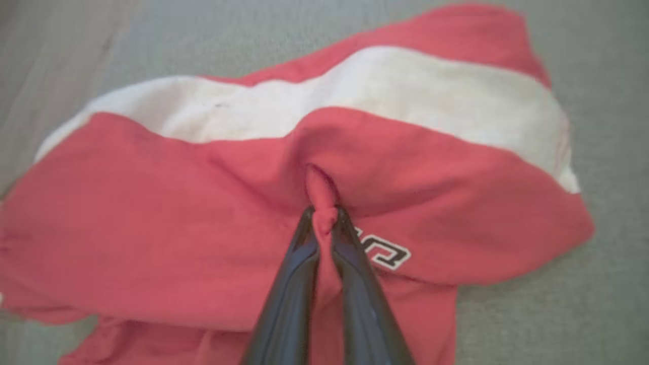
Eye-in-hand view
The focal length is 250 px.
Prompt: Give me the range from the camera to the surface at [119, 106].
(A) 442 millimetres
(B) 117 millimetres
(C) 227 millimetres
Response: B

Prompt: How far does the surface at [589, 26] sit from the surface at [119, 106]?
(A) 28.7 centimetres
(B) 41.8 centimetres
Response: A

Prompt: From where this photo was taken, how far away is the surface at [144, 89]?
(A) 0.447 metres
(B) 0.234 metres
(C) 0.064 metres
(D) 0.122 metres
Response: D

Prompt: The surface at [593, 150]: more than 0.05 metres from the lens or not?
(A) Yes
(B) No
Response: A

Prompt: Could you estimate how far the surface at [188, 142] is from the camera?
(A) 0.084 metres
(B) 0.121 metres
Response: B

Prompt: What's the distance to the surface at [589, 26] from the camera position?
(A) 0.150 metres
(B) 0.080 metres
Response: A

